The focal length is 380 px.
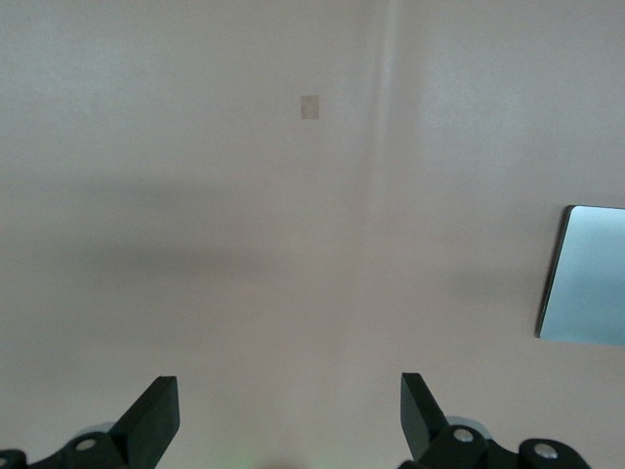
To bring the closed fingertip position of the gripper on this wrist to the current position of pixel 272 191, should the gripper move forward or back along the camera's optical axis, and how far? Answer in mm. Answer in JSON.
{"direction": "forward", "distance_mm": 360}

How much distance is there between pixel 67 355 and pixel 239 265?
0.315 metres

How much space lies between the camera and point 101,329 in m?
0.577

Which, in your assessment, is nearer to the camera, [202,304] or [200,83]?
[200,83]

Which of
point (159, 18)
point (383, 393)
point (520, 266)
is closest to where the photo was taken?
point (159, 18)

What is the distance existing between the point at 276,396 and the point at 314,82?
47.5 centimetres

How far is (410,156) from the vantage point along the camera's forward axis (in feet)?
1.684

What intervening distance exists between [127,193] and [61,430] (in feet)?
1.396

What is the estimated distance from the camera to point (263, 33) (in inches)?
18.66

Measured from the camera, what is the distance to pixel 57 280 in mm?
557

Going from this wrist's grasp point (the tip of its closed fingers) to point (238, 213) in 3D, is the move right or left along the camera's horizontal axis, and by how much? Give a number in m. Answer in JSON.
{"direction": "left", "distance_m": 0.097}

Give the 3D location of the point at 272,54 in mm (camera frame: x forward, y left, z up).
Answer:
(480, 54, 235)

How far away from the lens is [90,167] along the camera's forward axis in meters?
0.515

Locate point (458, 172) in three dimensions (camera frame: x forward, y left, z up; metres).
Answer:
(0.519, -0.196, 0.091)

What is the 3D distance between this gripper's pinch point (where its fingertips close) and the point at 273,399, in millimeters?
490

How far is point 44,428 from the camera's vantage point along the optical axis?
0.623m

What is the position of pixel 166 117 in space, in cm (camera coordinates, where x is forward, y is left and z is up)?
(49.9, 19.8, 16.0)

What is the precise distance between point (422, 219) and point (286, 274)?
8.26 inches

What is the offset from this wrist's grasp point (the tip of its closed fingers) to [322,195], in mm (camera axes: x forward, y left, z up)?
(362, -20, 122)

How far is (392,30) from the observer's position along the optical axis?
473mm

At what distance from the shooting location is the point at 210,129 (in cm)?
50.3

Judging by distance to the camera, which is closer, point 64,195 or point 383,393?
point 64,195

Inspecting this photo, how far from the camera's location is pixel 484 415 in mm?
620

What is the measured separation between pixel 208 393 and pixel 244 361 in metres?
0.085

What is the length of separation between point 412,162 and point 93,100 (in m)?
0.432

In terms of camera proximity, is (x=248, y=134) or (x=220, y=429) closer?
(x=248, y=134)

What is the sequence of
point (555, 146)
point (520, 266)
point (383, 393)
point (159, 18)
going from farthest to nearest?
point (383, 393) → point (520, 266) → point (555, 146) → point (159, 18)
